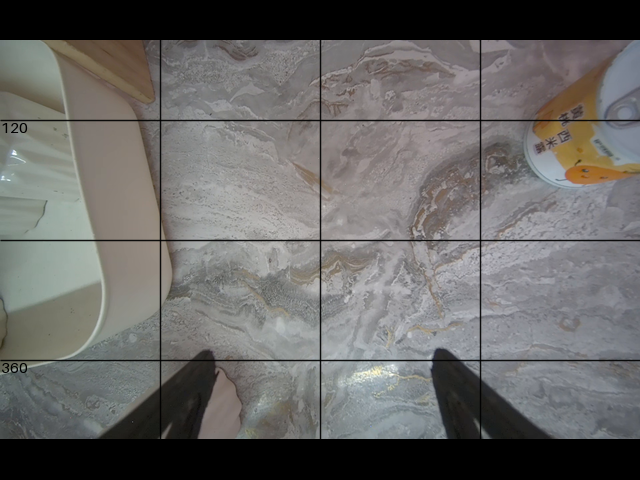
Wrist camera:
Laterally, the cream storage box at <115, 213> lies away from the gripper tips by 0.176m to the left.
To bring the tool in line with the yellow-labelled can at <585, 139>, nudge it right.
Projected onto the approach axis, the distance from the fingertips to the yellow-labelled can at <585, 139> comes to 0.093m.
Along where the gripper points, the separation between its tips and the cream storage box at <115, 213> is 0.114m.
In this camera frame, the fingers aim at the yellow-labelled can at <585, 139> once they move up.
